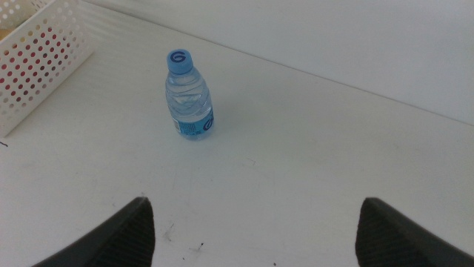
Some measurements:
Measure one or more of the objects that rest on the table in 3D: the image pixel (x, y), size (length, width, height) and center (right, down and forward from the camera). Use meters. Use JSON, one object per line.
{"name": "blue plastic water bottle", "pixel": [187, 93], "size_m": [0.062, 0.029, 0.173], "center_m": [-0.068, -0.043, 0.489]}

